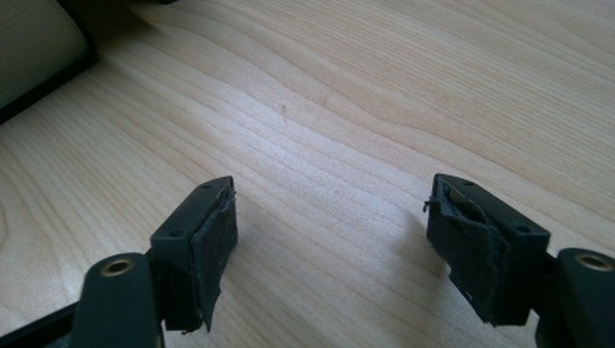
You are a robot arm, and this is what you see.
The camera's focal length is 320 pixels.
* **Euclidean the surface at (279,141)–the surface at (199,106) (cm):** 4.0
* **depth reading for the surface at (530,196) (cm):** 11.3
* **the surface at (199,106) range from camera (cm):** 13.5
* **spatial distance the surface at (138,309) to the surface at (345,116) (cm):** 10.3
